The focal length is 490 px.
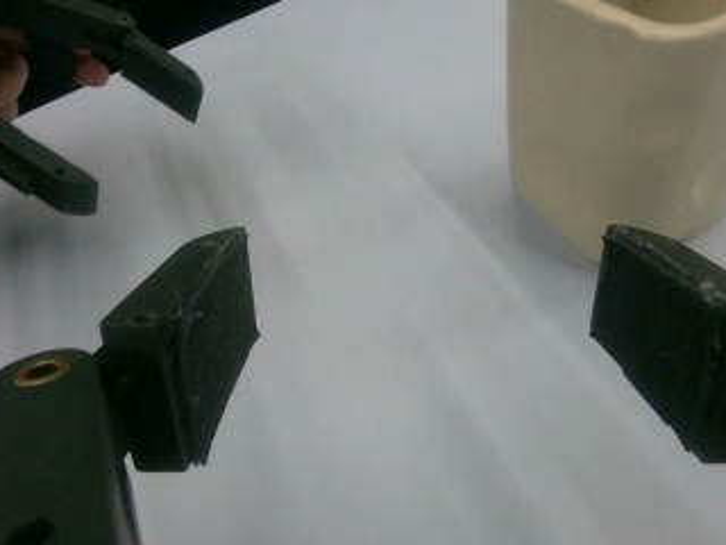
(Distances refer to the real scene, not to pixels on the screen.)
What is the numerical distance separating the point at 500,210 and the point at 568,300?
60mm

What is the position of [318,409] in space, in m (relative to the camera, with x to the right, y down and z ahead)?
(-0.018, 0.056, 0.202)

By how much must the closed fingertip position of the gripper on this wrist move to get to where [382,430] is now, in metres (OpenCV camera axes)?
(-0.007, 0.055, 0.079)

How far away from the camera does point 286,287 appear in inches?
9.64

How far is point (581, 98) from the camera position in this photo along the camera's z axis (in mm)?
159

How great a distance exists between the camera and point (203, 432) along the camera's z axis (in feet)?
0.257

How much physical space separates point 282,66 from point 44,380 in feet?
1.129

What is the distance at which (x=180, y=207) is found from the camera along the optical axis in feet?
0.983

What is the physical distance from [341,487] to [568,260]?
13.5 centimetres

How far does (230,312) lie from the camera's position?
0.295ft

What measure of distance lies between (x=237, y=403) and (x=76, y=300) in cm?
12.5

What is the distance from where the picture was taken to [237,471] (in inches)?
7.70

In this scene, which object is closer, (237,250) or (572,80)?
(237,250)

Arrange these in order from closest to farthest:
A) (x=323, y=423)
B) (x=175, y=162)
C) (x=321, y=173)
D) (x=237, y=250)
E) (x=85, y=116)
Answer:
(x=237, y=250), (x=323, y=423), (x=321, y=173), (x=175, y=162), (x=85, y=116)

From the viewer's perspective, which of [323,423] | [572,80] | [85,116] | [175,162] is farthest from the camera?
[85,116]

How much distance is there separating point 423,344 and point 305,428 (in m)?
0.059

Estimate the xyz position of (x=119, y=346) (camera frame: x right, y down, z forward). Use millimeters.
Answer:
(-34, 10, 70)

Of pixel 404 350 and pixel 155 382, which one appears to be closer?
pixel 155 382

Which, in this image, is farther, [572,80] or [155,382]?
[572,80]

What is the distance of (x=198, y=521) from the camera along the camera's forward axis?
18.8cm

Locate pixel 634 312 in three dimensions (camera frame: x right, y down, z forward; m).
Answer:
(0.049, 0.007, 0.087)

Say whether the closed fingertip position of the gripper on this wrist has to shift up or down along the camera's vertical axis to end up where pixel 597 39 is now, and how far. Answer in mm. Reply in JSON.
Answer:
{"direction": "up", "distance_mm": 74}

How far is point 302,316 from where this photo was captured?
0.232 m

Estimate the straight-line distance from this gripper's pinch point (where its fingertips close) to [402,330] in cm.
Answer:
10.5

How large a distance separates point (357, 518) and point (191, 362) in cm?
12.6

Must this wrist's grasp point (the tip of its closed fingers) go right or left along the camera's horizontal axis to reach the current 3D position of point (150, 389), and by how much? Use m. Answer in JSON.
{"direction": "left", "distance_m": 0.045}

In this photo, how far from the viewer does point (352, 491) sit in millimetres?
180
